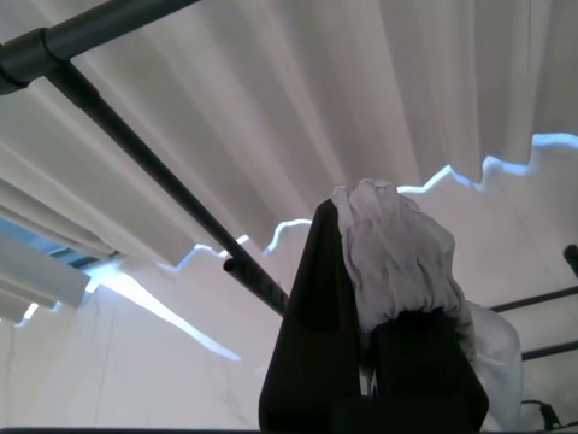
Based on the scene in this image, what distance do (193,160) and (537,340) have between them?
44.49 inches

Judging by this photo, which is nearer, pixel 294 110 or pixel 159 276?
pixel 294 110

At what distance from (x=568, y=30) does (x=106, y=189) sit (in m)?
1.466

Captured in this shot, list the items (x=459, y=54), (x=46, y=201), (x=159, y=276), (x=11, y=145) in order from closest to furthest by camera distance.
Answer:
(x=459, y=54) → (x=11, y=145) → (x=46, y=201) → (x=159, y=276)

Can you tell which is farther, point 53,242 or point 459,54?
point 53,242

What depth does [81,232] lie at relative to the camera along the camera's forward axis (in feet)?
5.329

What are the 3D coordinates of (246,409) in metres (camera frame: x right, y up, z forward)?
(-0.133, -0.617, 1.258)

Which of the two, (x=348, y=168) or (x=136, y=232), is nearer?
(x=348, y=168)

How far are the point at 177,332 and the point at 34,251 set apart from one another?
702 mm

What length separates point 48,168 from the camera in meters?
1.233

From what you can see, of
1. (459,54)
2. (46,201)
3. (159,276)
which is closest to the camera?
(459,54)

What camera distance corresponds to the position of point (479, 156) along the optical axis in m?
1.280

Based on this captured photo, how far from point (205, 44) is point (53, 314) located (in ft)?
4.869

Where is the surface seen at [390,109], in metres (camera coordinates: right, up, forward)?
(0.309, 0.323, 1.153)

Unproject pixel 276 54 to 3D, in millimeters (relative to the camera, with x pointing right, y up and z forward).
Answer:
(-28, 412, 999)

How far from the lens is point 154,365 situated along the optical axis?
1.477 m

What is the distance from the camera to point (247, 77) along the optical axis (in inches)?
41.16

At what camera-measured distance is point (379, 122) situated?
1.206 metres

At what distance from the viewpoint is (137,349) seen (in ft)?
5.069

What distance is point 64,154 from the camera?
1.227 metres

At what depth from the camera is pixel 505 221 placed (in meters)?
1.253

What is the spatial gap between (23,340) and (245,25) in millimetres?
1699

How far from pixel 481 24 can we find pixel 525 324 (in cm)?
82.3
